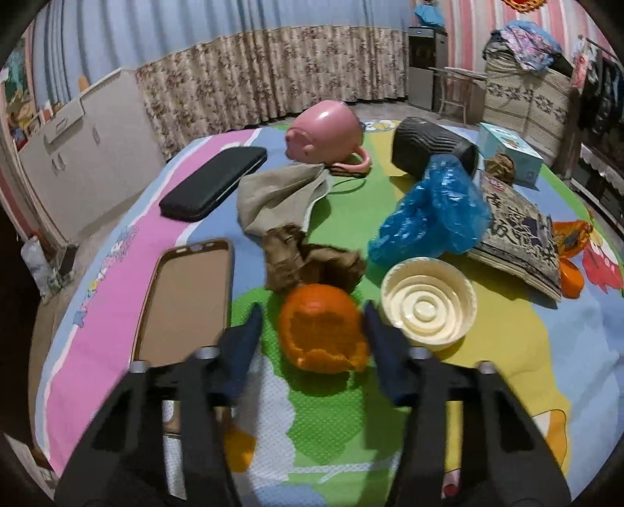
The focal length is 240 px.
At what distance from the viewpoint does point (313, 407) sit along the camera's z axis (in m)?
0.11

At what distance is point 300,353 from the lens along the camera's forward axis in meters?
0.10

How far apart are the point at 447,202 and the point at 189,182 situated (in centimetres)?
28.0

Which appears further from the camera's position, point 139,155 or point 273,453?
point 139,155

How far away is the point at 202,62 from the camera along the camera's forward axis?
1423 millimetres

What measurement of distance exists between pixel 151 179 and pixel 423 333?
1.79 metres

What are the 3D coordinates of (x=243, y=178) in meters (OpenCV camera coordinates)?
(-0.063, -0.064, 0.212)

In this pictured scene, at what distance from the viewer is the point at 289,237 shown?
4.95 inches

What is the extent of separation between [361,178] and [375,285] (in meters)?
0.14

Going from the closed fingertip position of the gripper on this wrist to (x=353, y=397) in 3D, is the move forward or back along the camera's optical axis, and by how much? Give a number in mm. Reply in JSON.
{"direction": "back", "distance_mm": 23}

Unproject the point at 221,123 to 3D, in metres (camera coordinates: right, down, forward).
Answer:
(-0.824, -1.139, 1.893)

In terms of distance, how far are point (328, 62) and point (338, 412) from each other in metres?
2.69

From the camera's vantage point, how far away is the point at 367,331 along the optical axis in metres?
0.10

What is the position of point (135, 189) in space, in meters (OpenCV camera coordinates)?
(-1.223, -0.406, 1.317)

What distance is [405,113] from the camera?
205.6 cm

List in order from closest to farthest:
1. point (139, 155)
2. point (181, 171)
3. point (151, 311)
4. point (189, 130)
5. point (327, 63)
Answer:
point (151, 311)
point (181, 171)
point (139, 155)
point (189, 130)
point (327, 63)

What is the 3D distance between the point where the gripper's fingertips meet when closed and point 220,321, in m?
0.06

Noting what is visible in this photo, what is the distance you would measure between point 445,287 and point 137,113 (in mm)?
1713

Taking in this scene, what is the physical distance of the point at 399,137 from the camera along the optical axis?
20.5 cm

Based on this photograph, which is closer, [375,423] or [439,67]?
[375,423]

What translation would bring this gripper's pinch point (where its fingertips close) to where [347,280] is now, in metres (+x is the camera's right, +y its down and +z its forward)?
(0.020, -0.016, 0.004)

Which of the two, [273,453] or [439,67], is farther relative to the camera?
[439,67]

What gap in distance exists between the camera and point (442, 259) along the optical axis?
0.17 m

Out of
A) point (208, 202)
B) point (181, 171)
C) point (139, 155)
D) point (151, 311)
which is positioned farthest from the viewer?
point (139, 155)

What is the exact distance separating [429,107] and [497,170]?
271.7 centimetres

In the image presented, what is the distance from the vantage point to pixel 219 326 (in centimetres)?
14.2

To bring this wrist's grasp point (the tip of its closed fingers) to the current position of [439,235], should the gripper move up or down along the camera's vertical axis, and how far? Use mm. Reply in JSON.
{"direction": "up", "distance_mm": 43}
